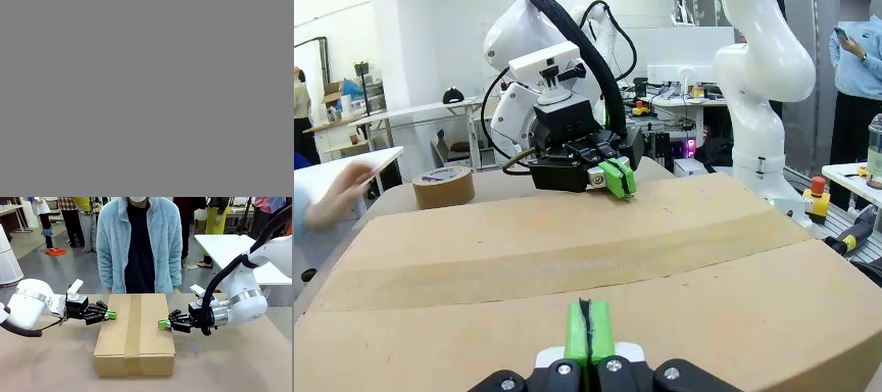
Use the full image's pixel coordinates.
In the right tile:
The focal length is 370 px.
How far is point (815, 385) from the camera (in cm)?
13.1
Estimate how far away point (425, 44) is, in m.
3.945
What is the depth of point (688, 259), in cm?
21.5
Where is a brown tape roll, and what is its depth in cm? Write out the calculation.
Location: (443, 187)
Opposite edges: (414, 191), (473, 183)
Apparent size = sqrt((473 - 414)**2 + (191 - 183)**2) = 60 px
True size ~ 10.4 cm
Depth = focal length * true size / apparent size = 370 * 10.4 / 60 = 64.1 cm
